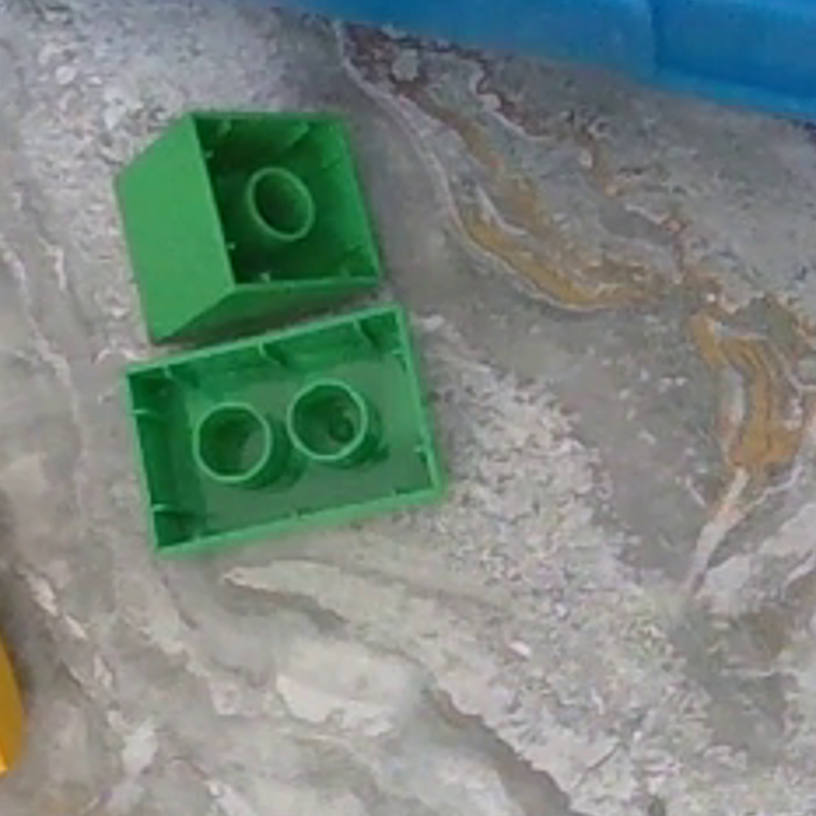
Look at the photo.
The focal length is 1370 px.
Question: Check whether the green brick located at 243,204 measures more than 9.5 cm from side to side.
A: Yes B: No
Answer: B

